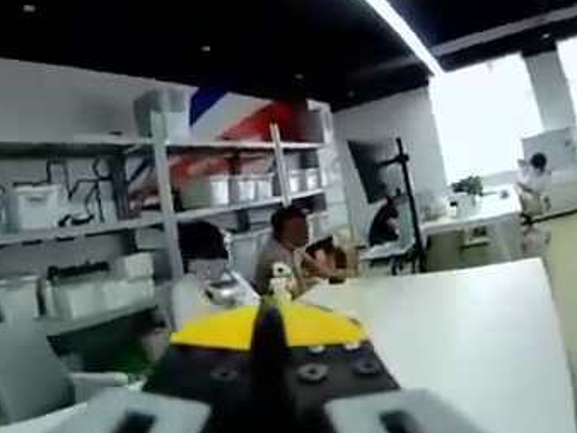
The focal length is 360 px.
[request] What distance separates the table at x=463, y=346 from the camera in feet? Just the number.
[reply] 3.1
[request] I want to know how far the spot at pixel x=164, y=101 is from the camera. Use feet. Just the number.
[reply] 8.4
[request] Depth to the spot at pixel x=512, y=236, please. Use feet. Just the number.
[reply] 10.4
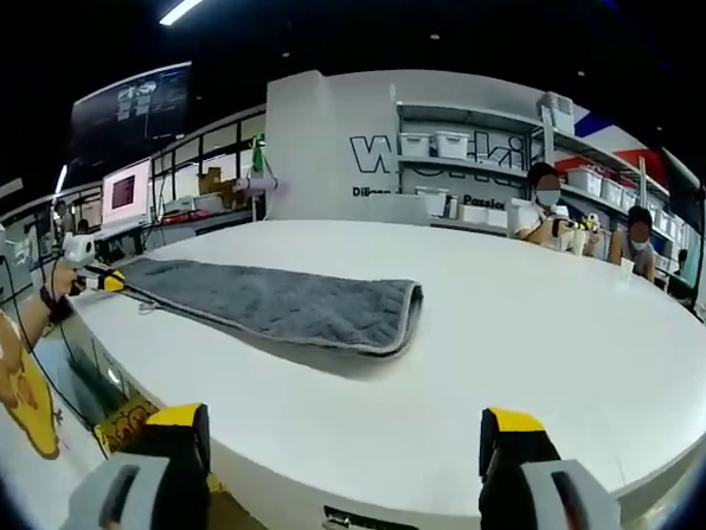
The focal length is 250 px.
[request] What distance separates the spot at pixel x=328, y=165 from the camera in feet? Just the number.
[reply] 9.3
[request] I want to know how far the white table at x=536, y=340 is from the camera. Use feet. Just the number.
[reply] 0.8
[request] Depth to the spot at pixel x=173, y=189, please. Use feet. Just the number.
[reply] 13.8
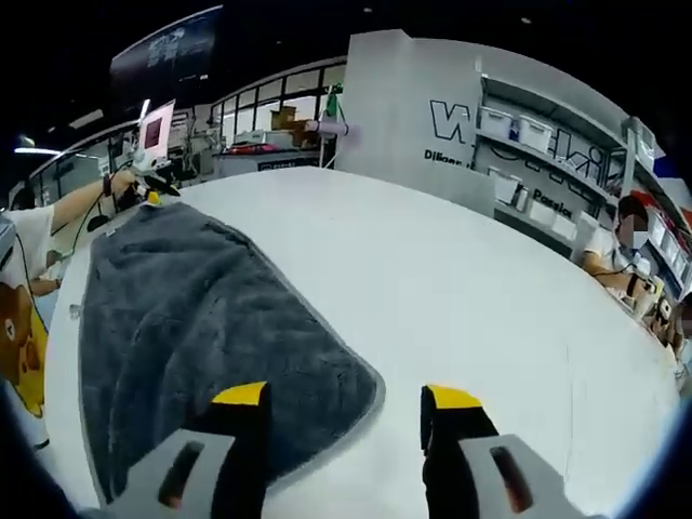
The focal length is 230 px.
[request] What distance separates the white counter at x=476, y=314 from the camera in feet? Just the number.
[reply] 0.9
[request] I want to know how far the spot at pixel x=225, y=323 is from the camera. Use feet. Just the number.
[reply] 0.6
[request] Depth to the spot at pixel x=319, y=238, please. Use feet. Just the number.
[reply] 1.3
